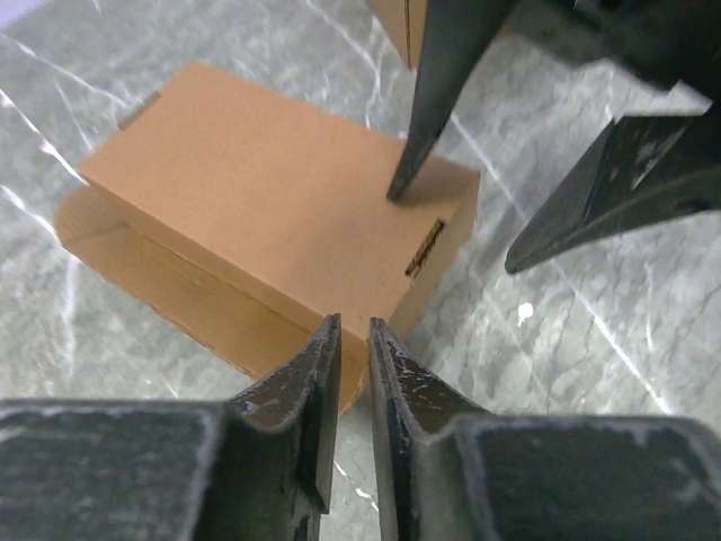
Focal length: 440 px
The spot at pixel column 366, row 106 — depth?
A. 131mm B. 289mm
B
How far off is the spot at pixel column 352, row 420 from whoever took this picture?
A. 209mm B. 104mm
A
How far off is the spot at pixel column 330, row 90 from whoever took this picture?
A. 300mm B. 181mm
A
